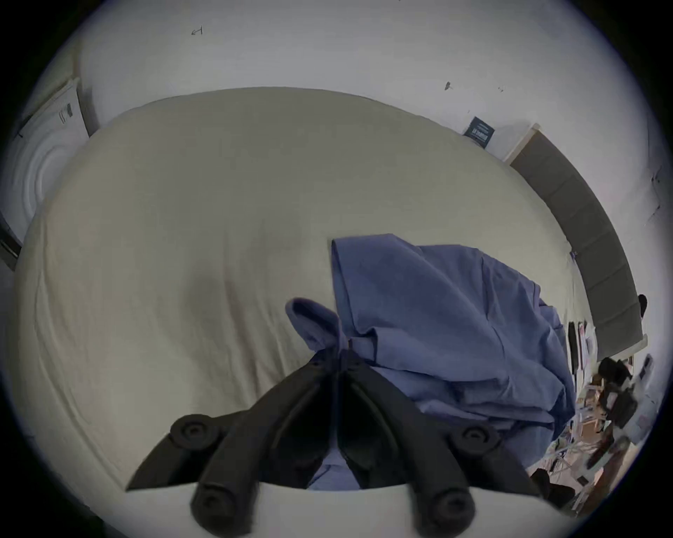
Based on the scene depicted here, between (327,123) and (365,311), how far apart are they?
1.289 feet

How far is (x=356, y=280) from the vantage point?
0.589 ft

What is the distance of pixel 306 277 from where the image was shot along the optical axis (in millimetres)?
177

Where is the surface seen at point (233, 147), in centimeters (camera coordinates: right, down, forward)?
(-16.2, -19.3, 24.7)

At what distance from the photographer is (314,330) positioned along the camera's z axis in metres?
0.14

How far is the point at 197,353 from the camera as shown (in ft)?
0.41

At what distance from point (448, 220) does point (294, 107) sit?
0.44 m

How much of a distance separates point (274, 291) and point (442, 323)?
15.7 centimetres

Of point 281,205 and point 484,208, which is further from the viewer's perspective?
point 484,208

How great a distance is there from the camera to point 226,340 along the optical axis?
13.6cm

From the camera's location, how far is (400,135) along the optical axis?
39.6 cm

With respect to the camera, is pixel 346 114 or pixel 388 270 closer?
pixel 388 270

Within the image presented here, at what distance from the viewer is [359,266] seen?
0.18 meters

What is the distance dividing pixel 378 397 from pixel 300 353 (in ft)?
0.31

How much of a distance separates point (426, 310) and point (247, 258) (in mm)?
173

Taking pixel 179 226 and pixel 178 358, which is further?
pixel 179 226

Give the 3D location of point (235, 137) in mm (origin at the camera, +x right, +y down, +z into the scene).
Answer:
(-176, -229, 263)

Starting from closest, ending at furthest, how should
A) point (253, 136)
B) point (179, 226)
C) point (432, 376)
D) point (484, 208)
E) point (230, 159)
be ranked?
point (432, 376)
point (179, 226)
point (230, 159)
point (253, 136)
point (484, 208)

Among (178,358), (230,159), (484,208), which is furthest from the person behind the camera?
(484,208)

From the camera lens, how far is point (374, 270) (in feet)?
0.60

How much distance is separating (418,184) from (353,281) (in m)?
0.23

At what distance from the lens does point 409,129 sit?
44.2cm

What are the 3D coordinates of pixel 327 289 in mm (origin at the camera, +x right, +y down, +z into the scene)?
(-8, 17, 176)
